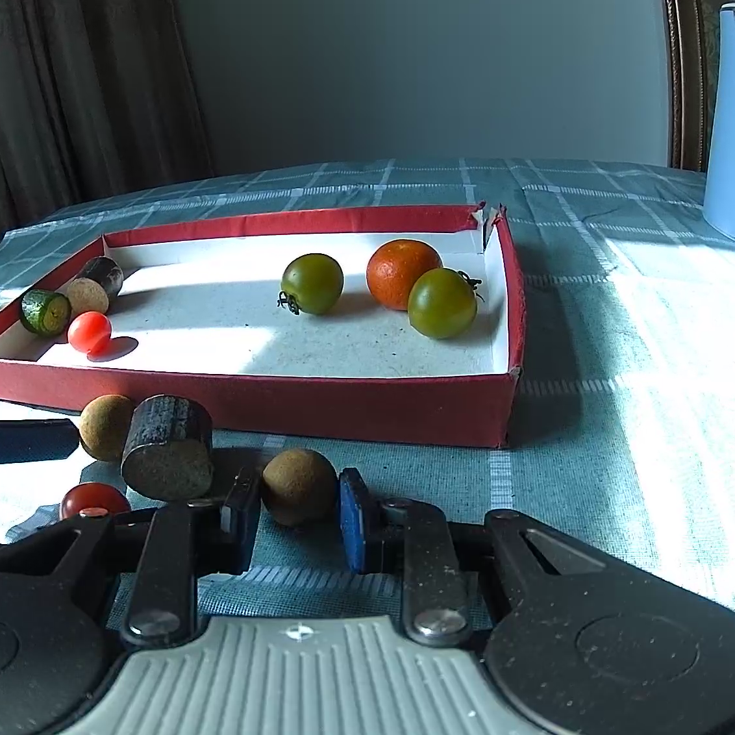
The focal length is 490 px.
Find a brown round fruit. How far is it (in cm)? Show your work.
Position in the image: (301, 486)
Endpoints: (299, 448), (299, 524)
Span in the image = 524 - 448 = 76 px
Real span ≈ 2.3 cm
Depth = focal length × real span / span in the image = 490 × 2.3 / 76 = 14.8 cm
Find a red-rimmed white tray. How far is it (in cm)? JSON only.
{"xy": [200, 328], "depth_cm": 29.3}
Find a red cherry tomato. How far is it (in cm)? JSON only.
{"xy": [88, 331], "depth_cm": 27.7}
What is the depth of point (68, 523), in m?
0.08
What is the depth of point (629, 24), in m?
0.63
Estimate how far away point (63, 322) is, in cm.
32.2
